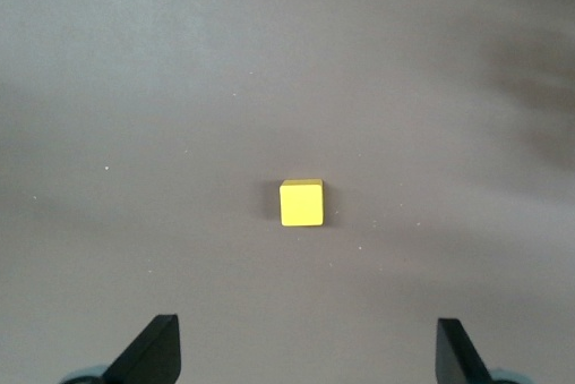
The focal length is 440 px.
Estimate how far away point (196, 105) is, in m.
0.56
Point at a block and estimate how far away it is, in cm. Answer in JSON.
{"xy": [301, 195], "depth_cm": 52.2}
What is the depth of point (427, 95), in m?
0.56
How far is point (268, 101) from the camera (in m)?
0.56
